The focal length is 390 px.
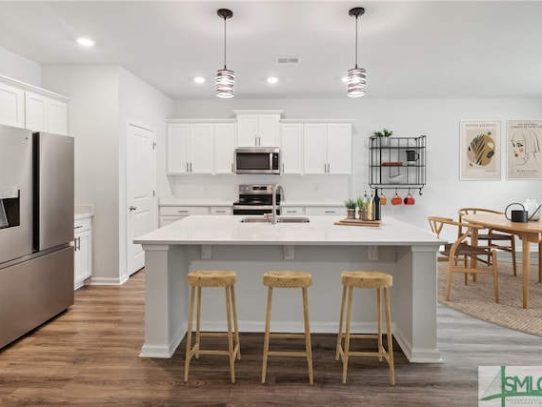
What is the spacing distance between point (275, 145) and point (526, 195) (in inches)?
167

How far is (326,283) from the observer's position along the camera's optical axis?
9.91 ft

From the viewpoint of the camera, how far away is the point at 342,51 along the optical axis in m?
3.98

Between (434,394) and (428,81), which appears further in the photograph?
(428,81)

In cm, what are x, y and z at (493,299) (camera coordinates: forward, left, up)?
(386, -223, -96)

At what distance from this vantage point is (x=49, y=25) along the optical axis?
10.9 feet

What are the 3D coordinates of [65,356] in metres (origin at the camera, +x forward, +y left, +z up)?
(2.68, 1.43, -1.06)

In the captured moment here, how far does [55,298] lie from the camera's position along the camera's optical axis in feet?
11.0

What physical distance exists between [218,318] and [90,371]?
0.97 metres

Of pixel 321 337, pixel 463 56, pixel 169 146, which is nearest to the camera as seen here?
pixel 321 337

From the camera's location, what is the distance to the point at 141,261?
5.19m

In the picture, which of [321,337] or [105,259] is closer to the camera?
[321,337]

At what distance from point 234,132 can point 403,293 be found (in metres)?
3.95

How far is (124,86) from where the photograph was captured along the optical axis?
4.58m

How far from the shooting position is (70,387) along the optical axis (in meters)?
2.26

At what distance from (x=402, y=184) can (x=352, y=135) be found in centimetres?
112

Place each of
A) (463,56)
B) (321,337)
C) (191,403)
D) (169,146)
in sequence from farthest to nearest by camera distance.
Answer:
(169,146), (463,56), (321,337), (191,403)

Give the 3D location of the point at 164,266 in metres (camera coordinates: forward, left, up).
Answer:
(2.62, 0.73, -0.43)

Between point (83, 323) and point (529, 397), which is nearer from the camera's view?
point (529, 397)

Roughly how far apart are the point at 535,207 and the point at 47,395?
15.3ft

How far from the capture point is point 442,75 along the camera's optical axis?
4.90 meters

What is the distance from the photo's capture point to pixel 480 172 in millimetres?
6359

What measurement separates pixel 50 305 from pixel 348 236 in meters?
2.58
